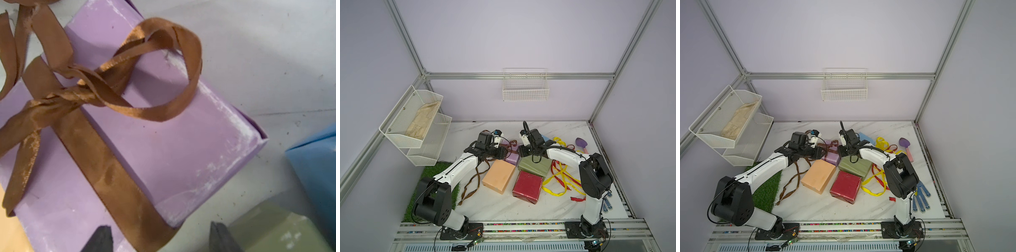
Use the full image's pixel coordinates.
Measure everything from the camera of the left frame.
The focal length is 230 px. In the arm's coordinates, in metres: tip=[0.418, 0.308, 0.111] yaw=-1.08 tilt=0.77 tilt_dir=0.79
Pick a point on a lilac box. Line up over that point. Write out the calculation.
Lilac box: at (170, 149)
Spot straight below the gripper: (166, 231)
Error right in the picture ≈ 0.002 m
Error up in the picture ≈ 0.035 m
Picture right, in the arm's axes = (cos(yaw), sin(yaw)) = (cos(-1.08), sin(-1.08)) = (0.471, -0.882)
Picture up, in the arm's axes = (-sin(yaw), cos(yaw)) = (0.882, 0.471)
Move = error right * picture right + error up * picture up = 0.002 * (0.471, -0.882) + 0.035 * (0.882, 0.471) = (0.032, 0.015) m
New position = tip + move = (0.418, 0.308) + (0.032, 0.015) = (0.450, 0.323) m
Length of the move = sqrt(0.032^2 + 0.015^2) = 0.035 m
Lined up before the move (within 0.02 m)? 0.035 >= 0.02, so no
